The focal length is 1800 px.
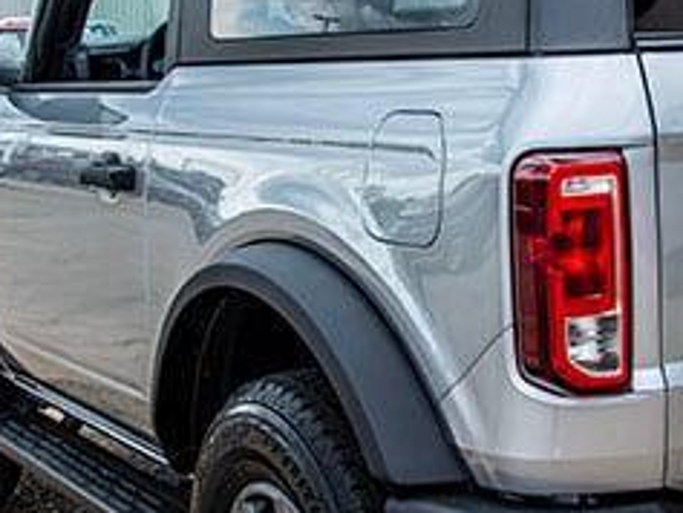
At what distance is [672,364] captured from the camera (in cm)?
277

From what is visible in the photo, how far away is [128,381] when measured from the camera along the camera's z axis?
424 centimetres

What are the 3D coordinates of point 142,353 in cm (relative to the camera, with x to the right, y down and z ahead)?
(-44, 22, 409)

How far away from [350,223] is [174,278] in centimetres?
79

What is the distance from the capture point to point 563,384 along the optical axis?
2.74 meters

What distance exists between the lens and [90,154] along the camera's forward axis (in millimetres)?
4294

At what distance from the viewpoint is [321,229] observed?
3220mm

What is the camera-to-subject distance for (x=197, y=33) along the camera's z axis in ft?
12.8

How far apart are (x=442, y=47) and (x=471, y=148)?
27 centimetres

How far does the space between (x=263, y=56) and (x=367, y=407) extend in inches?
37.5

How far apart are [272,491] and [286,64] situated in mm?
835

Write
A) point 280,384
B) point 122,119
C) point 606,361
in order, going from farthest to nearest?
point 122,119
point 280,384
point 606,361

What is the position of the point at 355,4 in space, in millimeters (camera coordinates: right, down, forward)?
(28, -469, 3381)

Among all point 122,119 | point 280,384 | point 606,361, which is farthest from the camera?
point 122,119

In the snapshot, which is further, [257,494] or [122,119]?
[122,119]

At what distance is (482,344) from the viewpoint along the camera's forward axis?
9.27 feet

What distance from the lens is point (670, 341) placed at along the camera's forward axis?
9.05 feet

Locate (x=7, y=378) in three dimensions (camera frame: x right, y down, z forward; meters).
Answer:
(-0.95, 0.35, 5.35)

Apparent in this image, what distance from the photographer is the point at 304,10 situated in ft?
11.6

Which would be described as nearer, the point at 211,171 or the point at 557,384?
the point at 557,384

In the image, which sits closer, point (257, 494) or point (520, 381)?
point (520, 381)

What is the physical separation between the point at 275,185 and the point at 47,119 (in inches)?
55.1

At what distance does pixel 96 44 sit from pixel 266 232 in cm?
154
